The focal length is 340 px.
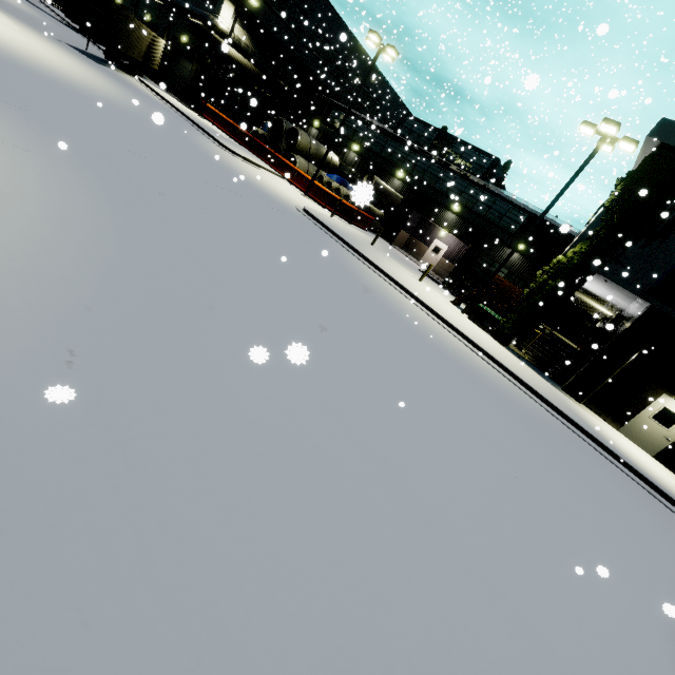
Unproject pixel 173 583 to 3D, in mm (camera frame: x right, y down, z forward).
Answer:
(-1110, 1667, 2285)

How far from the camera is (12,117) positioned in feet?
24.1

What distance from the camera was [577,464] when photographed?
908 centimetres

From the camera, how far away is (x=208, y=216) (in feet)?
30.0

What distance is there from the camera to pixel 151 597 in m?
2.17

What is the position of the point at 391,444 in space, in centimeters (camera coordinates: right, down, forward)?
(81, 161, 506)

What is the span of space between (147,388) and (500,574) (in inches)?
182

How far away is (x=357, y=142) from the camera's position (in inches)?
1276

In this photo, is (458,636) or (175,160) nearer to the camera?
(458,636)

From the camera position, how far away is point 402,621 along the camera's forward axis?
9.63 feet

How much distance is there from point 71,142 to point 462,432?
11.1 m

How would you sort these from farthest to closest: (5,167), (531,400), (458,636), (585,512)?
(531,400) → (585,512) → (5,167) → (458,636)

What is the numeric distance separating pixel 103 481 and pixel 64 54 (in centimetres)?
2641

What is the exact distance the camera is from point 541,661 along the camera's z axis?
338 cm

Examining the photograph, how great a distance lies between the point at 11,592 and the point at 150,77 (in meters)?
46.7

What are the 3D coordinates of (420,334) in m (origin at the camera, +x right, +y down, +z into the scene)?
(2.73, -0.09, 11.15)

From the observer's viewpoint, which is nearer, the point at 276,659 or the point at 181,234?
the point at 276,659

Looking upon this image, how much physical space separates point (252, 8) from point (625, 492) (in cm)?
4202

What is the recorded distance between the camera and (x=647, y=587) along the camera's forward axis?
18.8 feet

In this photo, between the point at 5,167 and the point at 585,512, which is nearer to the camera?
the point at 5,167

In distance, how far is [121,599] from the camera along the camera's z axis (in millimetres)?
2084

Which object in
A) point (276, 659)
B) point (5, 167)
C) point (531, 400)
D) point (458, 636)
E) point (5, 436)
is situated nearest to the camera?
point (276, 659)

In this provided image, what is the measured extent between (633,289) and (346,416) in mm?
15809
